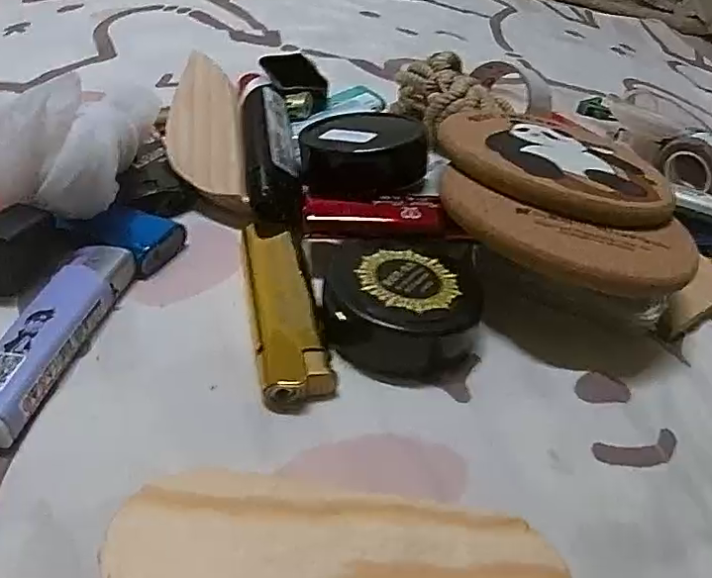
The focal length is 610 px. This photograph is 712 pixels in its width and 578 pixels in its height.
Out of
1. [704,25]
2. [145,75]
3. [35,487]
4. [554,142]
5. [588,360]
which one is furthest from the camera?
[704,25]

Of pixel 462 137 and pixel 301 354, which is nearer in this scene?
pixel 301 354

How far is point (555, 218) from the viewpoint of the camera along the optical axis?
0.192m

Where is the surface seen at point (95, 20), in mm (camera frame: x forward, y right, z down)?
(419, -197, -225)

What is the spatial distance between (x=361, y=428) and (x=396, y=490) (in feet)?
0.067

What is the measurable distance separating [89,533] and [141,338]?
0.065 metres

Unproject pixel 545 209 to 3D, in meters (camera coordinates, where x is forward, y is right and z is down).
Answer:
(0.196, 0.062, -0.029)

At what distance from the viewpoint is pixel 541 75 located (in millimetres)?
468

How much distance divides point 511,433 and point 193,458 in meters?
0.085

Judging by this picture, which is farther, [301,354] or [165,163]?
[165,163]

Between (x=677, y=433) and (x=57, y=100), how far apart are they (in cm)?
22.7

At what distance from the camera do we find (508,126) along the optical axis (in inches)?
9.67

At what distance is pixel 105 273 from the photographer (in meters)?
0.176

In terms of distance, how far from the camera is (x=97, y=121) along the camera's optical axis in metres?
0.192

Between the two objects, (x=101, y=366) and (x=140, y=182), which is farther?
(x=140, y=182)

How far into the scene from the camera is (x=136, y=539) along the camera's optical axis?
0.302 feet

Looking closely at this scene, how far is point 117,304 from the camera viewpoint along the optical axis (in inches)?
7.07

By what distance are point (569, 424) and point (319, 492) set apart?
9.1cm

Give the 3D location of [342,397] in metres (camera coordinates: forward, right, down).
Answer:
(0.161, -0.004, 0.029)

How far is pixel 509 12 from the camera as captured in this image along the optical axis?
62.4 centimetres

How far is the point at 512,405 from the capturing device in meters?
0.168

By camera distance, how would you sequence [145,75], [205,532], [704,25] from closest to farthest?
[205,532]
[145,75]
[704,25]

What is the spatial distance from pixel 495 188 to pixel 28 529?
0.172m
